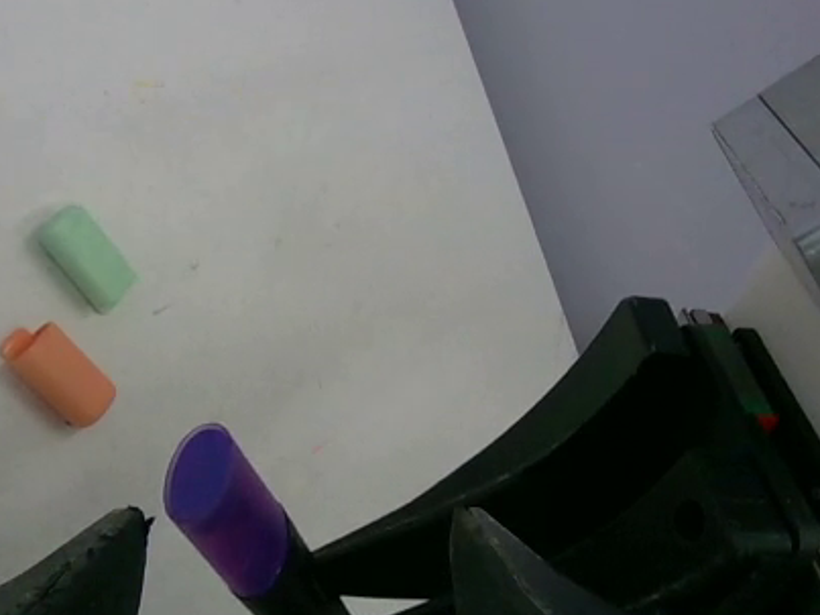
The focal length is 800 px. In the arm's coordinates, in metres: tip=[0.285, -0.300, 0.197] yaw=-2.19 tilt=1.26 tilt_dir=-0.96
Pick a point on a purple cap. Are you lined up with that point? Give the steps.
Purple cap: pixel (220, 504)
Going straight down, the gripper lands at: (216, 528)
Offset right in the picture: about -0.001 m
Offset up in the picture: about 0.004 m
Picture right, in the arm's axes = (cos(yaw), sin(yaw)) = (cos(-2.19), sin(-2.19)) = (-0.580, -0.814)
Picture up, in the arm's axes = (-sin(yaw), cos(yaw)) = (0.814, -0.580)
Move = offset right * picture right + offset up * picture up = -0.001 * (-0.580, -0.814) + 0.004 * (0.814, -0.580) = (0.004, -0.002) m
Goal = tip + move = (0.285, -0.300) + (0.004, -0.002) = (0.289, -0.302) m
Distance to move = sqrt(0.004^2 + (-0.002)^2) = 0.004 m
Lined up (within 0.02 m)? 0.004 < 0.02, so yes
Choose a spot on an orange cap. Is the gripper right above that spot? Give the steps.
Orange cap: pixel (47, 361)
Going straight down, the gripper lands at: (216, 528)
Offset right in the picture: about 0.027 m (measured parallel to the ground, though from here the point appears left of the landing spot)
Offset up in the picture: about 0.074 m
Picture right, in the arm's axes = (cos(yaw), sin(yaw)) = (cos(-2.19), sin(-2.19)) = (-0.580, -0.814)
Picture up, in the arm's axes = (-sin(yaw), cos(yaw)) = (0.814, -0.580)
Move = offset right * picture right + offset up * picture up = 0.027 * (-0.580, -0.814) + 0.074 * (0.814, -0.580) = (0.045, -0.065) m
Goal = tip + move = (0.285, -0.300) + (0.045, -0.065) = (0.330, -0.365) m
Distance to move = sqrt(0.045^2 + (-0.065)^2) = 0.079 m
Lined up (within 0.02 m)? 0.079 >= 0.02, so no
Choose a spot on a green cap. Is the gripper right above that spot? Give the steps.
Green cap: pixel (80, 247)
Going straight down, the gripper lands at: (216, 528)
Offset right in the picture: about 0.036 m (measured parallel to the ground, though from here the point appears left of the landing spot)
Offset up in the picture: about 0.124 m
Picture right, in the arm's axes = (cos(yaw), sin(yaw)) = (cos(-2.19), sin(-2.19)) = (-0.580, -0.814)
Picture up, in the arm's axes = (-sin(yaw), cos(yaw)) = (0.814, -0.580)
Move = offset right * picture right + offset up * picture up = 0.036 * (-0.580, -0.814) + 0.124 * (0.814, -0.580) = (0.080, -0.101) m
Goal = tip + move = (0.285, -0.300) + (0.080, -0.101) = (0.365, -0.401) m
Distance to move = sqrt(0.080^2 + (-0.101)^2) = 0.129 m
Lined up (within 0.02 m)? 0.129 >= 0.02, so no
